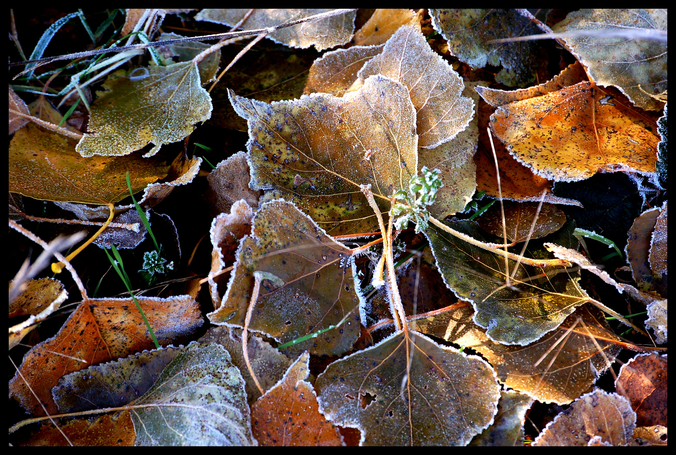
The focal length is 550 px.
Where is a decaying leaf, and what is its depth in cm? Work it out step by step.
Position in the image: (550, 353)
Opposite edges: (418, 327), (610, 363)
Apparent size = sqrt((610 - 418)**2 + (363 - 327)**2) = 195 px
Actual size ~ 6.6 cm
Depth = focal length * actual size / apparent size = 550 * 6.6 / 195 = 18.6 cm
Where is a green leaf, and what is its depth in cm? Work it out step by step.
Position in the image: (146, 109)
Opposite edges: (76, 148), (200, 85)
Apparent size = sqrt((200 - 76)**2 + (148 - 85)**2) = 139 px
Actual size ~ 5.3 cm
Depth = focal length * actual size / apparent size = 550 * 5.3 / 139 = 21.0 cm
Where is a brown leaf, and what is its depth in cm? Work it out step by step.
Position in the image: (100, 341)
Opposite edges: (9, 385), (190, 298)
Apparent size = sqrt((190 - 9)**2 + (385 - 298)**2) = 201 px
Actual size ~ 6.7 cm
Depth = focal length * actual size / apparent size = 550 * 6.7 / 201 = 18.3 cm
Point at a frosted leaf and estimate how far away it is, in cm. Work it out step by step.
Position in the image: (292, 33)
Opposite edges: (195, 16), (353, 32)
Apparent size = sqrt((353 - 195)**2 + (32 - 16)**2) = 159 px
Actual size ~ 6.4 cm
Depth = focal length * actual size / apparent size = 550 * 6.4 / 159 = 22.1 cm
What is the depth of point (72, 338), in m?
0.179
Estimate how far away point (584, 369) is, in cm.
18.0
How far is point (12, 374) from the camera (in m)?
0.179
